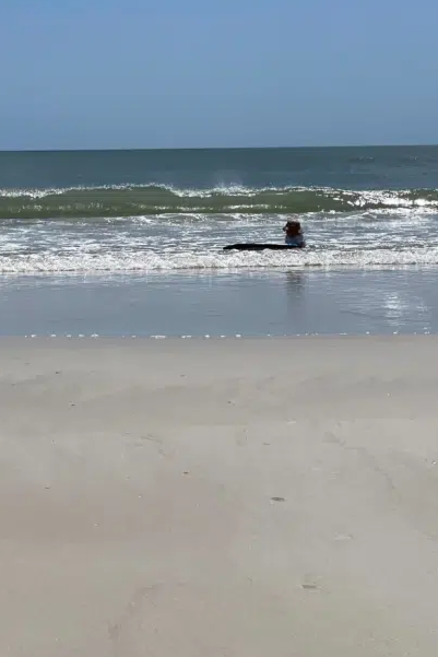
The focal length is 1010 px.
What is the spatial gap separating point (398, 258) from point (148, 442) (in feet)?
40.0

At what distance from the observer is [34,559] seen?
4.17 metres

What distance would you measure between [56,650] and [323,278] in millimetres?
11941

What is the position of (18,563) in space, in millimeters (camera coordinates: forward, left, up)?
(4134, 822, -960)

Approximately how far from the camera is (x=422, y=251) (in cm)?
1855

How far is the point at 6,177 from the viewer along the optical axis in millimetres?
69323

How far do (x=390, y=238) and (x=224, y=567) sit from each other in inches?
717

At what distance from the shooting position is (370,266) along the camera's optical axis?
16.6 metres

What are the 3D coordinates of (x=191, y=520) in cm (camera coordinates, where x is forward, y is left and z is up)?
(457, 12, -87)

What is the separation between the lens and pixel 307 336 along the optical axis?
9.88m

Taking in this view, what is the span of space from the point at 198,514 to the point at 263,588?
835 mm

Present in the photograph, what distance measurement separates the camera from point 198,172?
3022 inches

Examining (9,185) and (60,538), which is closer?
(60,538)

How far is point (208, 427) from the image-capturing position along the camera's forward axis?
20.1ft

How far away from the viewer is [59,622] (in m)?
3.61

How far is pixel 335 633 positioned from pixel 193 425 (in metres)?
2.78

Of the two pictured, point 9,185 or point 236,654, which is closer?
point 236,654

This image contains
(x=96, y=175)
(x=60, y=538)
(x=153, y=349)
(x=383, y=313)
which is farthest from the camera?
(x=96, y=175)

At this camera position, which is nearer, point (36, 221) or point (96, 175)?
point (36, 221)

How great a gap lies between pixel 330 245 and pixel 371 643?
17.3 metres

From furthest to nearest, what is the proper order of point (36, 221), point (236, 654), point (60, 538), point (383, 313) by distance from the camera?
point (36, 221), point (383, 313), point (60, 538), point (236, 654)

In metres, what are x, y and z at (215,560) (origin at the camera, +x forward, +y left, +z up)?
(4.12, 0.01, -0.95)

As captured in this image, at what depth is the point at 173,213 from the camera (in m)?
28.6
